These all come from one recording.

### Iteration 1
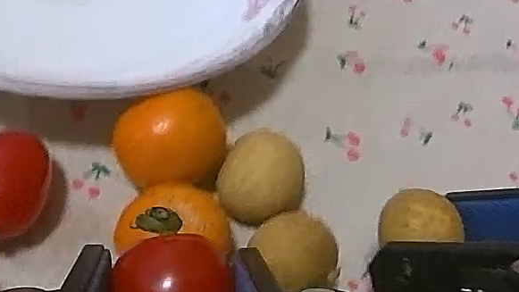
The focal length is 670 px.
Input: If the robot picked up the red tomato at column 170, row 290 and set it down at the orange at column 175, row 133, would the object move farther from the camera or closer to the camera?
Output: farther

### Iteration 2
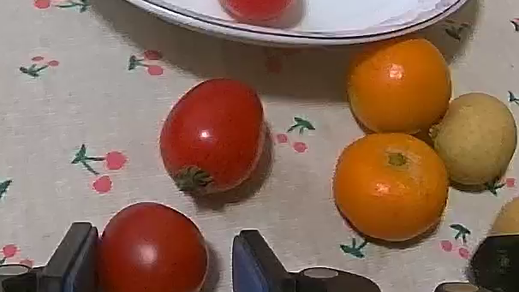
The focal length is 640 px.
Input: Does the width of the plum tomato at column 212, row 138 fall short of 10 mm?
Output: no
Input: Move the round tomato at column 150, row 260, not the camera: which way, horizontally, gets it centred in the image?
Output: right
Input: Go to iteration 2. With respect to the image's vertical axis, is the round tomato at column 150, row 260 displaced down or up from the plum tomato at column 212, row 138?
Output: down
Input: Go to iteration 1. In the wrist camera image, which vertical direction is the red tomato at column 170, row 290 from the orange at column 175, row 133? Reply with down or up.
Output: down
